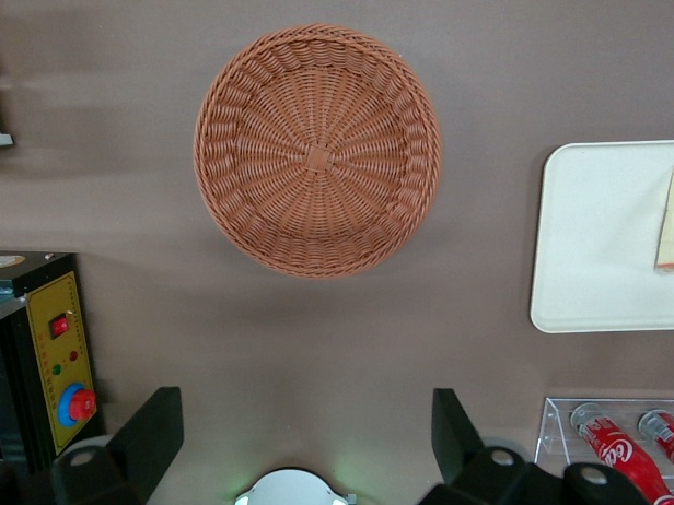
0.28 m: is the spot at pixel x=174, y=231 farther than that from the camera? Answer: yes
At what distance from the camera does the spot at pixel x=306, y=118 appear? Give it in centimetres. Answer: about 53.0 cm
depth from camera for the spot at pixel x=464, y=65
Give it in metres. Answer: about 0.518 m
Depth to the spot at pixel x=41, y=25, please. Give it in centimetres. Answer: about 51.8 cm
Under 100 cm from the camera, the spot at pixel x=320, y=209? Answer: yes
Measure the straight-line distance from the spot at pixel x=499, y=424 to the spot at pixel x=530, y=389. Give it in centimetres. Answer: about 7.5 cm
